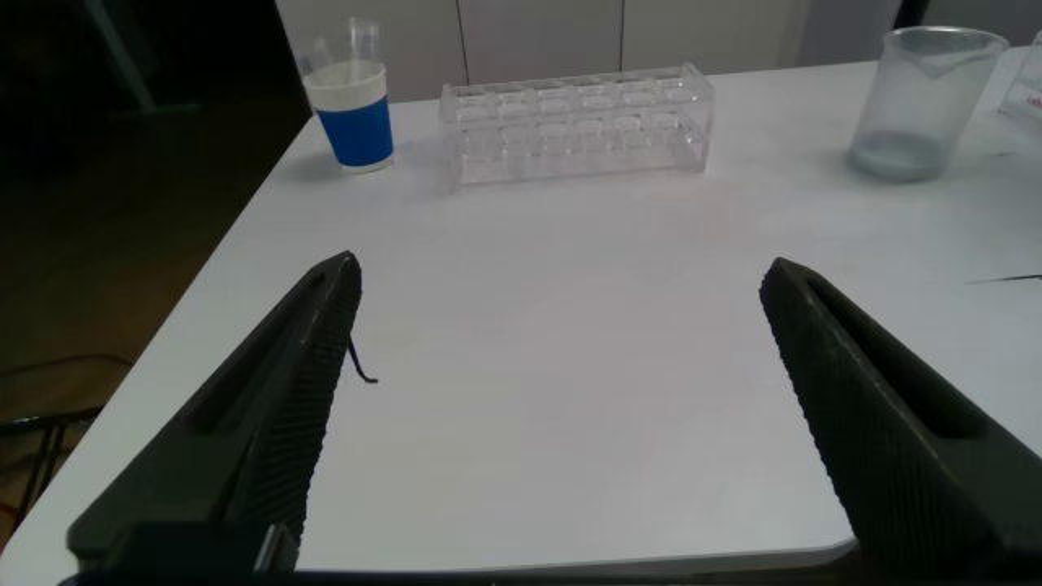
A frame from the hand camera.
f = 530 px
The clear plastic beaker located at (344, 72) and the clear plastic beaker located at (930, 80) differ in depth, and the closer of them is the clear plastic beaker located at (930, 80).
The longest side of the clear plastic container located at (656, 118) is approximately twenty-four centimetres.
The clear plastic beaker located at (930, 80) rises ten centimetres from the table.
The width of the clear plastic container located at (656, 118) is nine centimetres.
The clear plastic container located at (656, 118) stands seven centimetres high.
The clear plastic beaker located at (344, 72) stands twelve centimetres high.
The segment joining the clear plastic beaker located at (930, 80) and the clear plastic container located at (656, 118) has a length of twenty centimetres.
